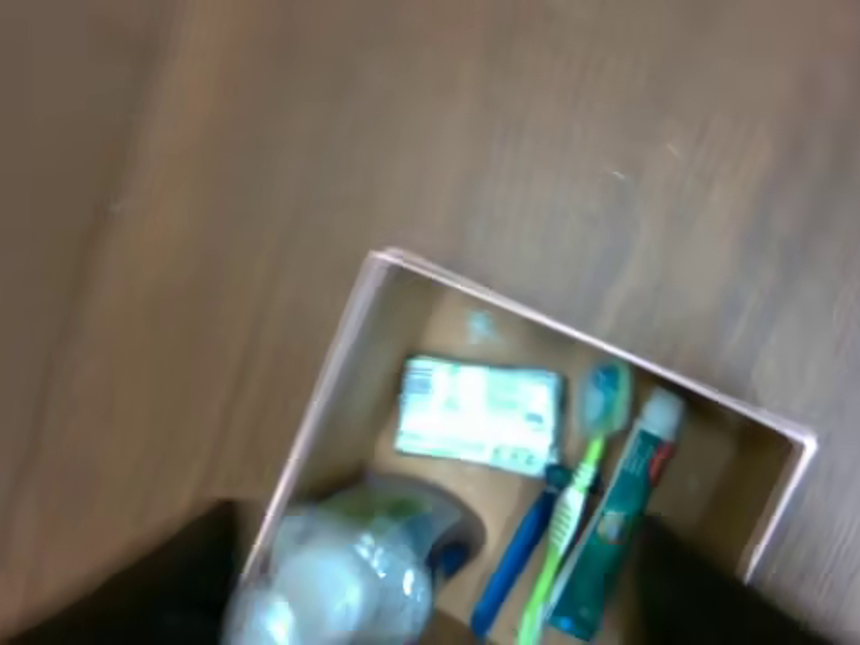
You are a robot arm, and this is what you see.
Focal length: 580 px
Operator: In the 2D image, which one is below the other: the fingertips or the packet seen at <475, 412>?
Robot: the fingertips
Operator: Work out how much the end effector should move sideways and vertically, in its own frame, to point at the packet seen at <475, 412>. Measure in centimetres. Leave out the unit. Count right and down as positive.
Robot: +2.2, +11.1
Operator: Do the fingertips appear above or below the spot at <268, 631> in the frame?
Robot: above
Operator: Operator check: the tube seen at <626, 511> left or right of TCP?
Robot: right
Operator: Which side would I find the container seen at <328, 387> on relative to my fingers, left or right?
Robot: left
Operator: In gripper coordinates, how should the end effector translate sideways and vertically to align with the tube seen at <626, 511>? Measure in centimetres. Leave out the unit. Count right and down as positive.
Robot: +10.0, +14.8
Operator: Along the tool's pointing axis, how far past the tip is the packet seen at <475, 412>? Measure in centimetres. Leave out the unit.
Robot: 19.3
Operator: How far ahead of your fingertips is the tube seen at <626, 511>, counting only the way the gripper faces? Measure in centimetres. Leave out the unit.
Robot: 15.8
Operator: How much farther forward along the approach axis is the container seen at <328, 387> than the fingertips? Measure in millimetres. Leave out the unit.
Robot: 157
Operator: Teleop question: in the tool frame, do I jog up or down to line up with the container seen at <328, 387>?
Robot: down
